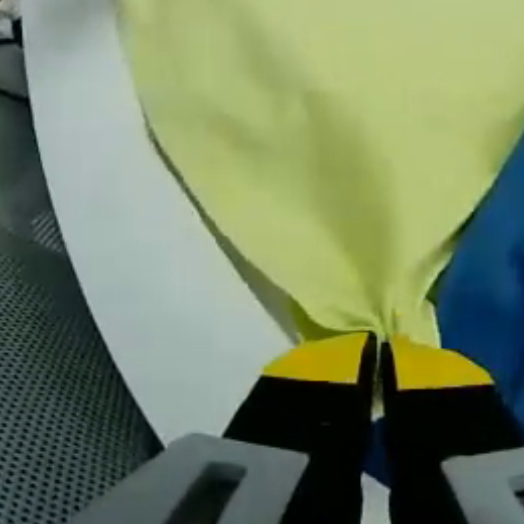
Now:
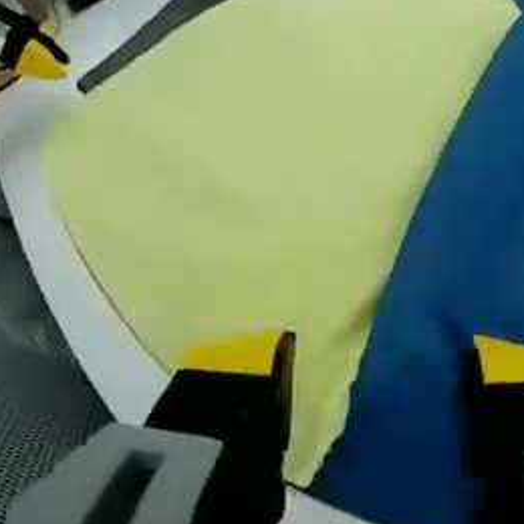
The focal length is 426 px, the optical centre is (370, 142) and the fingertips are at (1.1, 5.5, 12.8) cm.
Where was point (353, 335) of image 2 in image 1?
[441, 255]
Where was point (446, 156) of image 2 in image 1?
out of view
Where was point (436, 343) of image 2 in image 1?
[514, 293]
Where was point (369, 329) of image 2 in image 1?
[451, 255]
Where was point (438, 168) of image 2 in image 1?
out of view
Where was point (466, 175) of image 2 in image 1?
out of view
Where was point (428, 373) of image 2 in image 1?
[503, 323]
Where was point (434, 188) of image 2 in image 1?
out of view
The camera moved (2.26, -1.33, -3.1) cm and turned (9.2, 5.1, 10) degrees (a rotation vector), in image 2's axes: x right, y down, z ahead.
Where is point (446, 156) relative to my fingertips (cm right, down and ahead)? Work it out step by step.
Match in image 1: out of view, so can't triangulate
Estimated depth ≈ 21.7 cm
Right of the camera = (x - centre x) * depth / focal length = (446 - 370) * 21.7 / 426 = 3.9 cm
Down from the camera = (y - centre y) * depth / focal length = (156 - 142) * 21.7 / 426 = 0.7 cm
From the fingertips = (right, down, depth) - fingertips = (3.9, 0.7, 21.7) - (1.1, 5.5, 12.8) = (2.8, -4.8, 8.9) cm
Would closing now pinch that exact spot? no
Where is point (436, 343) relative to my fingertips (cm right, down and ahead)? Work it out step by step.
Match in image 1: (514, 293)
Lens distortion: too large to triangulate
Estimated depth ≈ 15.6 cm
Right of the camera ≈ 2.6 cm
Down from the camera ≈ 8.1 cm
From the fingertips = (right, down, depth) - fingertips = (2.6, 8.1, 15.6) - (1.1, 5.5, 12.8) = (1.5, 2.6, 2.8) cm
Would closing now pinch that exact spot? no
